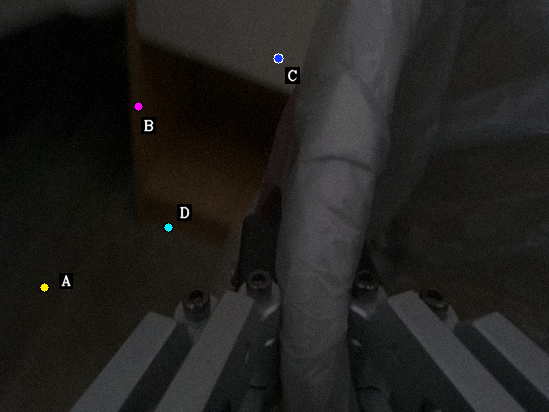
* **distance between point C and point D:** 313 mm
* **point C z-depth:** 374 mm
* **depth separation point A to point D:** 93 mm
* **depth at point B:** 435 mm
